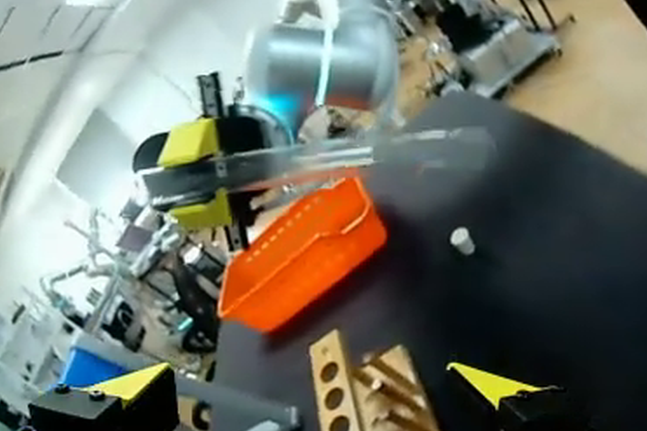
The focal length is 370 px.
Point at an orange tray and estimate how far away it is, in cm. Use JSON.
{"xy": [299, 255], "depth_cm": 50.7}
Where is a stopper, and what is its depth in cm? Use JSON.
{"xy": [463, 243], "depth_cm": 38.8}
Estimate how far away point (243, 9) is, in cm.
433.3
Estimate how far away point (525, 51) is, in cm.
173.4
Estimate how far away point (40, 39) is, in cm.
211.3
